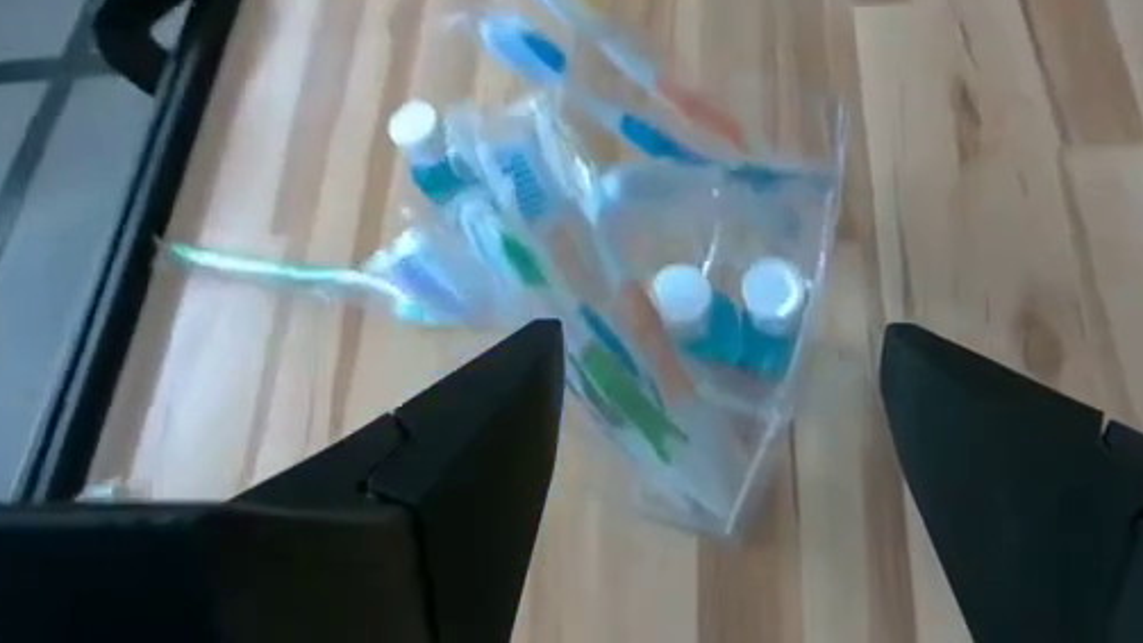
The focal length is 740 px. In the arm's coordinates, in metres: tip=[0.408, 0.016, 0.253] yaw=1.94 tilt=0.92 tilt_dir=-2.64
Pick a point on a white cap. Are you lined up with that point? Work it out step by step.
White cap: pixel (776, 291)
Spot straight below the gripper: (784, 580)
Error right in the picture ~ 0.008 m
Error up in the picture ~ 0.084 m
Picture right, in the arm's axes = (cos(yaw), sin(yaw)) = (cos(1.94), sin(1.94)) = (-0.361, 0.933)
Picture up, in the arm's axes = (-sin(yaw), cos(yaw)) = (-0.933, -0.361)
Move = error right * picture right + error up * picture up = 0.008 * (-0.361, 0.933) + 0.084 * (-0.933, -0.361) = (-0.081, -0.023) m
Goal = tip + move = (0.408, 0.016) + (-0.081, -0.023) = (0.327, -0.007) m
Distance to move = sqrt((-0.081)**2 + (-0.023)**2) = 0.084 m
Lined up (within 0.02 m)? 0.084 >= 0.02, so no
